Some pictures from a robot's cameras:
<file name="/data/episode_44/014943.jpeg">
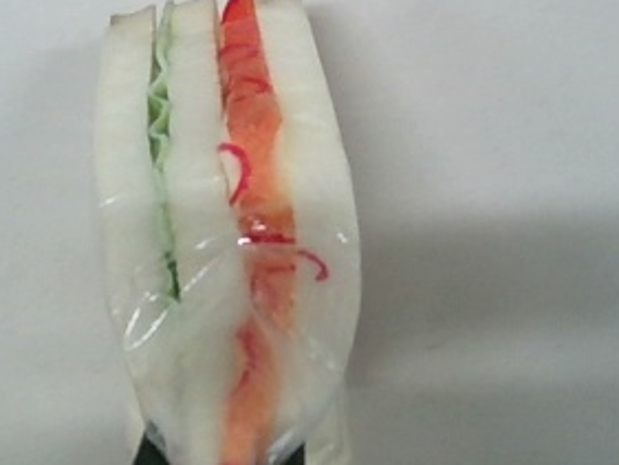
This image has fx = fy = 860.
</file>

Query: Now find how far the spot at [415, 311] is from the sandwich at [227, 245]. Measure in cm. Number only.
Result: 10.0
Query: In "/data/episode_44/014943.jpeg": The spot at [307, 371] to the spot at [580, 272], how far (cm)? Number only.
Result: 12.2
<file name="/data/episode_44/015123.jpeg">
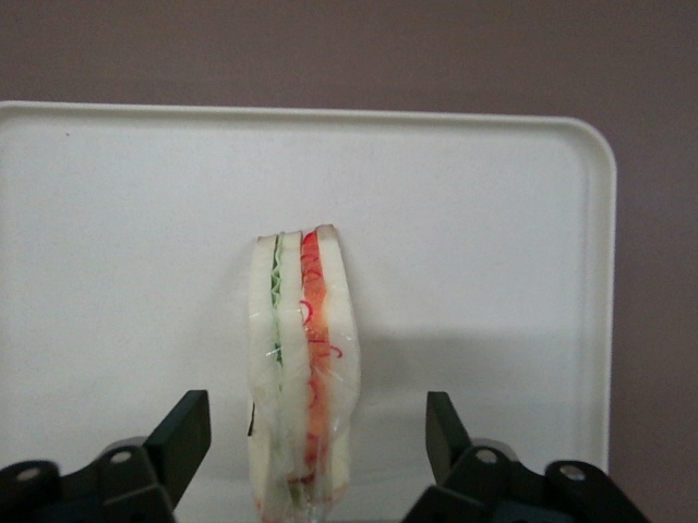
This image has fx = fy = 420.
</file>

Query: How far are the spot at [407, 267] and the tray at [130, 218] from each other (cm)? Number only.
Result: 16.7
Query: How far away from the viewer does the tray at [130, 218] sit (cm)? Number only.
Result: 24.8
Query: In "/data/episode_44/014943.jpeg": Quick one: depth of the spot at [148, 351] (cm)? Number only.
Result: 15.7
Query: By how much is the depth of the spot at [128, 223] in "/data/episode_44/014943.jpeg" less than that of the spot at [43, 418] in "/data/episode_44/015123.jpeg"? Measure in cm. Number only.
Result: 8.1
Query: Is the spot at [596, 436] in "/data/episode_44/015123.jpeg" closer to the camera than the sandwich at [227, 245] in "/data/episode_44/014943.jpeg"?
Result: No.
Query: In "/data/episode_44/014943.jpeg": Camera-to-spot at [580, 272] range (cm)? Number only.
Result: 24.9
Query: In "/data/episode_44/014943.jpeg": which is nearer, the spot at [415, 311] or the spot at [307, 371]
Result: spot at [307, 371]
